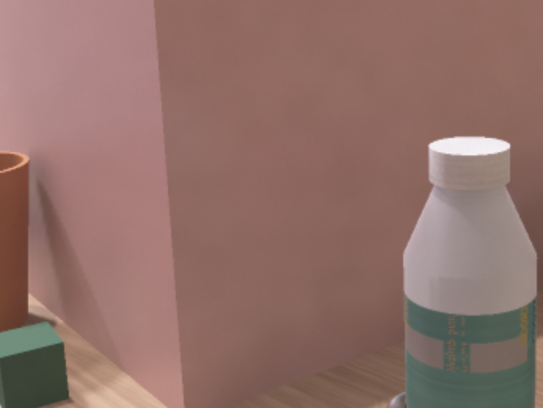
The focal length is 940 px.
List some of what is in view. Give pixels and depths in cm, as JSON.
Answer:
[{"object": "bottle", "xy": [470, 338], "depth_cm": 33.9}, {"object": "block", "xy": [27, 367], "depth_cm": 46.3}]

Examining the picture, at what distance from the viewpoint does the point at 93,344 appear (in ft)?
1.753

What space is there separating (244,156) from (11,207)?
0.172m

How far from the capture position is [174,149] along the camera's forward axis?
413mm

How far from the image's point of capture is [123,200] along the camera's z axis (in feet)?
1.510

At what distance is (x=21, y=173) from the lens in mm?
542

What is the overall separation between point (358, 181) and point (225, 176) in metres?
0.079

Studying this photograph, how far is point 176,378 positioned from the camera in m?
0.446

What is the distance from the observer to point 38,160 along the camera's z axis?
55.6 cm

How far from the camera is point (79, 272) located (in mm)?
532

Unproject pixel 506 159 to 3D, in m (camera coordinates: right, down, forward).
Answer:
(0.086, -0.016, 0.336)

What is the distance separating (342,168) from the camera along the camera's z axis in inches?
18.39

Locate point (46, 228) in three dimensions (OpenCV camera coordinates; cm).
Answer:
(-13.3, 1.4, 56.6)
